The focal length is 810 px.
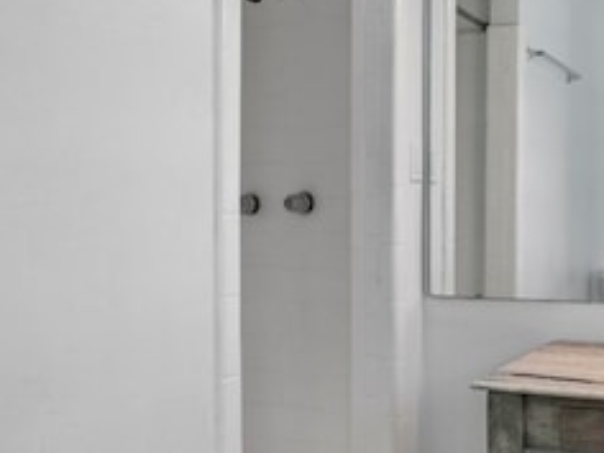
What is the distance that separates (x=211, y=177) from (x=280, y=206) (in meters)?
1.13

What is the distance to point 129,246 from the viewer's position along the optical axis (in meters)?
1.40

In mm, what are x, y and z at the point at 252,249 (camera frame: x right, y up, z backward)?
(-141, -72, -2744)

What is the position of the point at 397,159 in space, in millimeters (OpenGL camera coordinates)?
(260, 179, -2186)

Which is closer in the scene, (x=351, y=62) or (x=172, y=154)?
(x=172, y=154)

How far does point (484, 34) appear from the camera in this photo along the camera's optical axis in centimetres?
223

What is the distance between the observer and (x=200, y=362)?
1.53m

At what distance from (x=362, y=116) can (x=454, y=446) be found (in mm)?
959

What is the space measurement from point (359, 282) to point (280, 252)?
50 centimetres

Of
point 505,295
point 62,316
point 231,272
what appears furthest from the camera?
point 505,295

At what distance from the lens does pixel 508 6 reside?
218 cm

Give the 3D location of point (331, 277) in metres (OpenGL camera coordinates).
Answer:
(0.10, -0.16, -2.58)

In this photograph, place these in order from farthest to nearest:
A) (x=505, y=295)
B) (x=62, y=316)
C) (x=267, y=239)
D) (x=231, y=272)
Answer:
(x=267, y=239), (x=505, y=295), (x=231, y=272), (x=62, y=316)

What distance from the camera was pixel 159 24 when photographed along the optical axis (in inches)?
57.0

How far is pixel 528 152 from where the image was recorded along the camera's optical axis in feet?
7.17

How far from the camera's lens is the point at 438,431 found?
7.58 ft

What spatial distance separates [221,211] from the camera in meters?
1.57

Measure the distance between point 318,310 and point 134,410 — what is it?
4.08ft

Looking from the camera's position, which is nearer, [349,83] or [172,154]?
[172,154]

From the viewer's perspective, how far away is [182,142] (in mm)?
1490

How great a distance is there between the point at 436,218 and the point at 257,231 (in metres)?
0.68

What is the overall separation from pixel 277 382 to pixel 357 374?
0.52m
